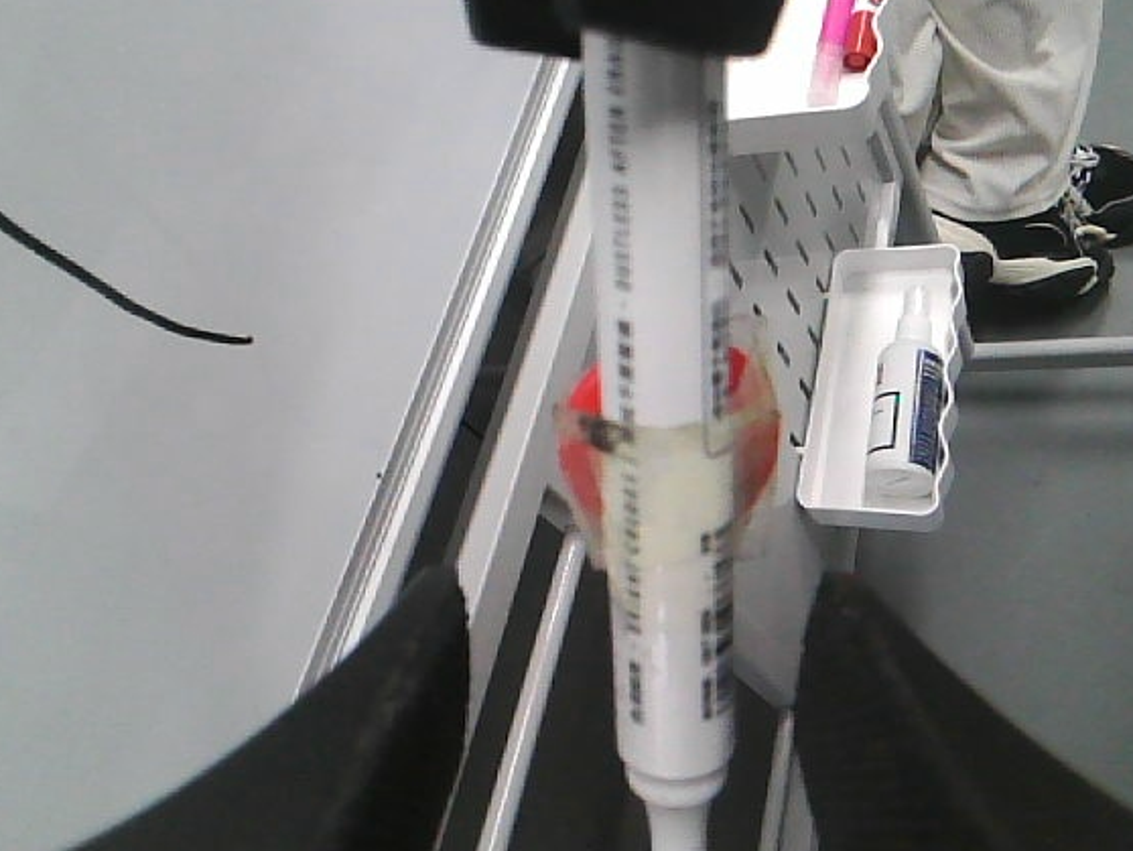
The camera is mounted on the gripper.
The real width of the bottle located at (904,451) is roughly 4.0 centimetres.
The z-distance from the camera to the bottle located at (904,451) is 59.0 centimetres.
